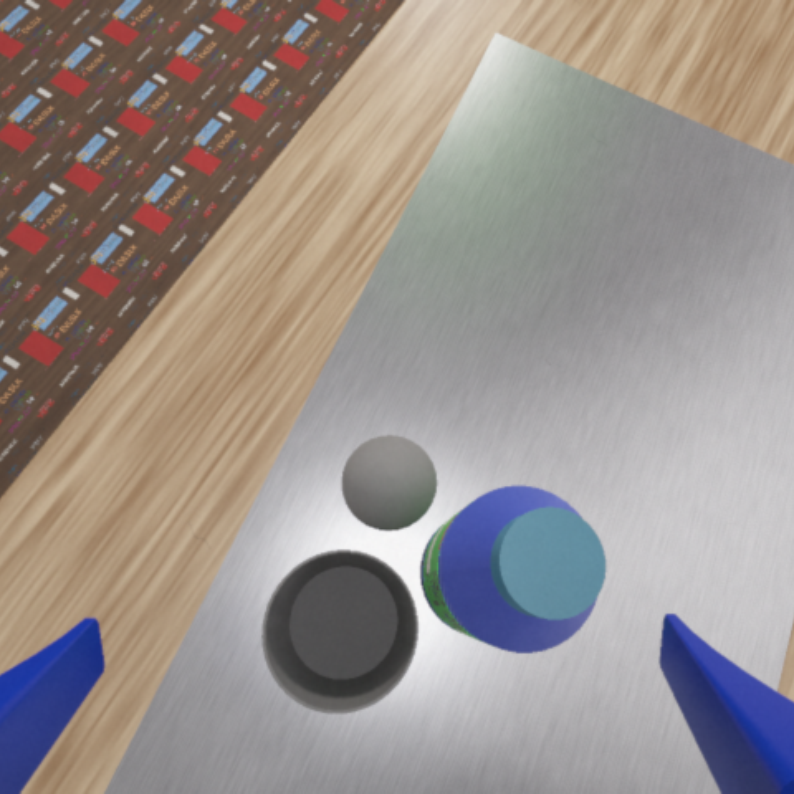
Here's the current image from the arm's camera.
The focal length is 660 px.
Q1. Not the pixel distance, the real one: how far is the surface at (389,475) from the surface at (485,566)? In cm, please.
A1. 7.2

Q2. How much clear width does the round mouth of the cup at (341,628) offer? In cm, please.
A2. 5.0

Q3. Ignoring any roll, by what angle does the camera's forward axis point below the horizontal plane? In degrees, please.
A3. 73

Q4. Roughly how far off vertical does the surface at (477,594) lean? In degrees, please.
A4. 31

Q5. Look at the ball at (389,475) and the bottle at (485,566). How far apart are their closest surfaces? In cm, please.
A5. 0.8

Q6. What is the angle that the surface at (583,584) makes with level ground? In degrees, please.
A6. 0

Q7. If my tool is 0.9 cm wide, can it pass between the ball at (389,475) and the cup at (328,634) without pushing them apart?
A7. Yes

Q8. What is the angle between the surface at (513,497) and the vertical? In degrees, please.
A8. 31

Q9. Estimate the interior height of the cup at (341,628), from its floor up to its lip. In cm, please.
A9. 5.3

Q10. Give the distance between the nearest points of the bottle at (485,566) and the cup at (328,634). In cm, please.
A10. 0.9

